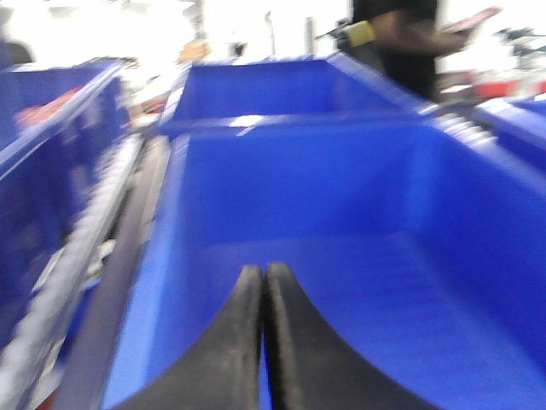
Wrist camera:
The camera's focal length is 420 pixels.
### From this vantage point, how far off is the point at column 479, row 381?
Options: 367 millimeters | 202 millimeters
367 millimeters

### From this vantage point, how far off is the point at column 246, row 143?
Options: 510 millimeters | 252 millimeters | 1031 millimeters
510 millimeters

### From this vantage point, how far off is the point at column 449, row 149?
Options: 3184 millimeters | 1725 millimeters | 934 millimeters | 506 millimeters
506 millimeters

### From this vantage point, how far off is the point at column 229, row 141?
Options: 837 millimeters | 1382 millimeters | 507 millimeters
507 millimeters

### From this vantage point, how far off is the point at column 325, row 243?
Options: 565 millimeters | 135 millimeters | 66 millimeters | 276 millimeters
565 millimeters

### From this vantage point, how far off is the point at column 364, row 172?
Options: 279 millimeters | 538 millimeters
538 millimeters

